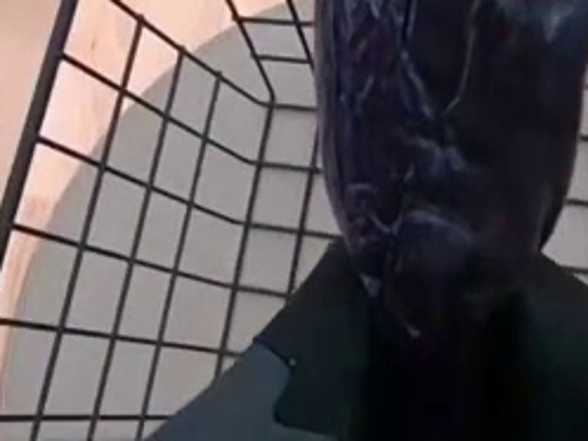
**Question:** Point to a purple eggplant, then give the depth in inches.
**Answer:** (471,31), 3 in

